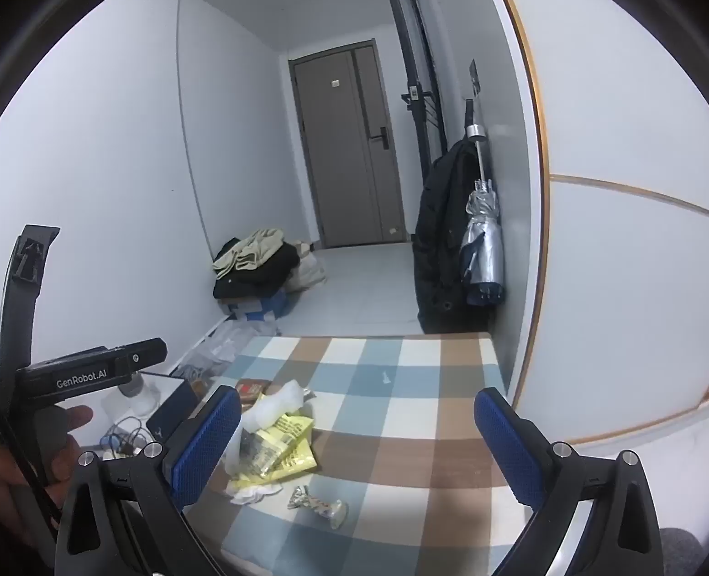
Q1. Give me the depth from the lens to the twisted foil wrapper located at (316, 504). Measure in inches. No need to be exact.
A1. 8

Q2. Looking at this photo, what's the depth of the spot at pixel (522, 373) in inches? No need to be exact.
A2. 16

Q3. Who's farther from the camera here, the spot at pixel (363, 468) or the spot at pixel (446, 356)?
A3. spot at pixel (446, 356)

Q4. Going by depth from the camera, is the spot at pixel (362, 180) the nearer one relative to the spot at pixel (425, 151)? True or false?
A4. False.

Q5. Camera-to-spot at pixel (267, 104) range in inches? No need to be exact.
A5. 75

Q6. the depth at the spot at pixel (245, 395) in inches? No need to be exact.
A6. 15

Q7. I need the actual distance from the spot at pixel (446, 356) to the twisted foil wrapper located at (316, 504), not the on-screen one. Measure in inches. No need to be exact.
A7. 11

